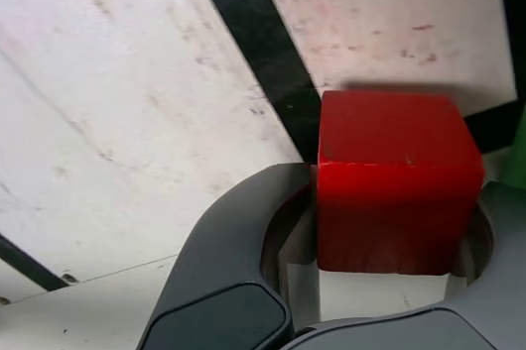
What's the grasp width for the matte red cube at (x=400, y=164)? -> approx. 0.038m
